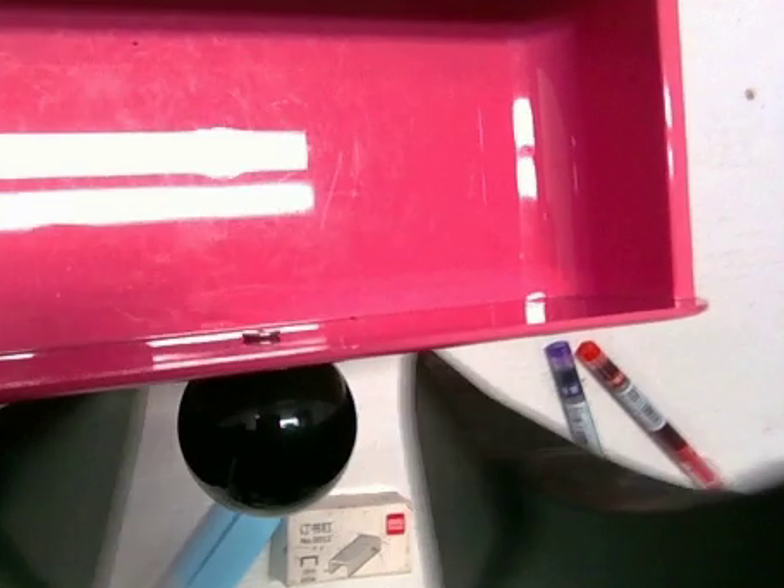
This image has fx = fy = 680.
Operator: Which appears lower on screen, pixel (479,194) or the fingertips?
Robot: The fingertips.
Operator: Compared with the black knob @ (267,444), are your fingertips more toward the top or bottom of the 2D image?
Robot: Top.
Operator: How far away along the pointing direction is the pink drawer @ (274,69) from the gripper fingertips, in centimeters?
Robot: Approx. 3.3 centimeters.
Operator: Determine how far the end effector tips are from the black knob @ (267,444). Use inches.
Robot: Approx. 1.9 inches.
